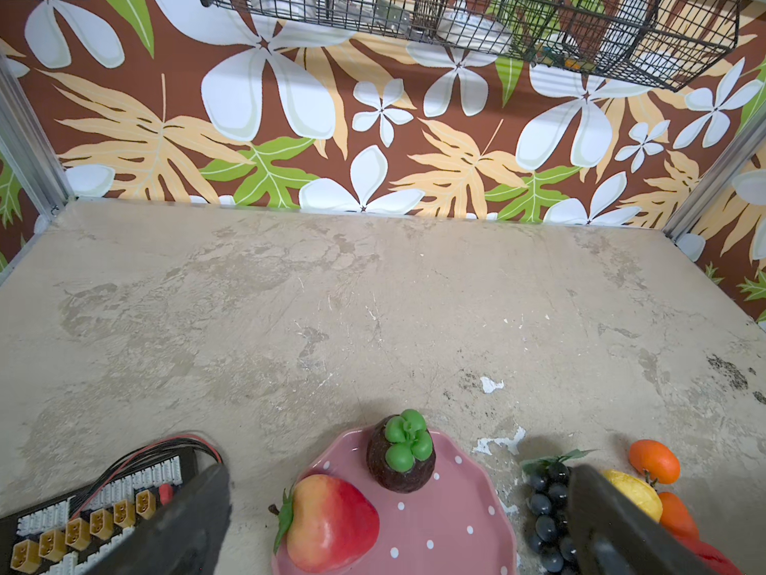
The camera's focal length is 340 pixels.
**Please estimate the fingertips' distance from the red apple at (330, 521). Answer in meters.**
approx. 0.189 meters

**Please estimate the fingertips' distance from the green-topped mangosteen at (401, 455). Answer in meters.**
approx. 0.197 meters

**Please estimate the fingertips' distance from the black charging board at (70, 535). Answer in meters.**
approx. 0.302 meters

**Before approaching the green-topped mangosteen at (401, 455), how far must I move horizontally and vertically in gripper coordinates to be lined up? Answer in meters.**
0.002 meters right; 0.148 meters down

